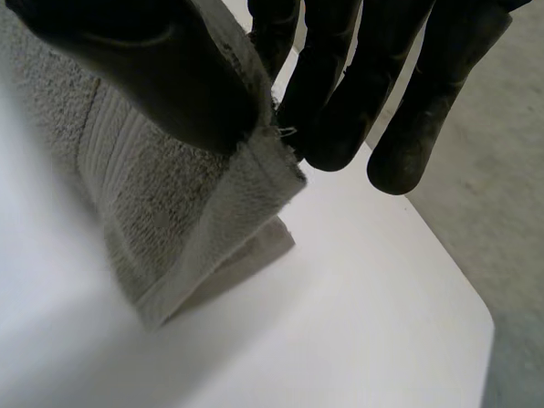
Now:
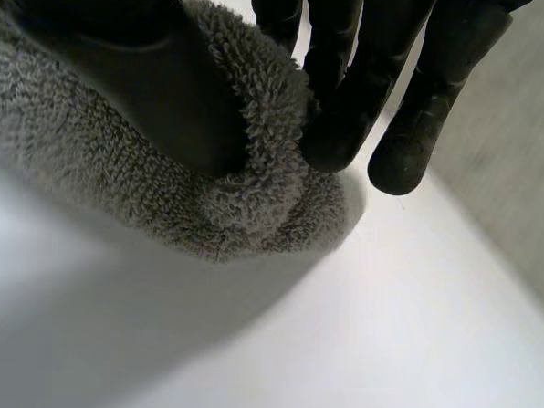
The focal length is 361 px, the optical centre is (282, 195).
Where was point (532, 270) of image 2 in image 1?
[426, 199]
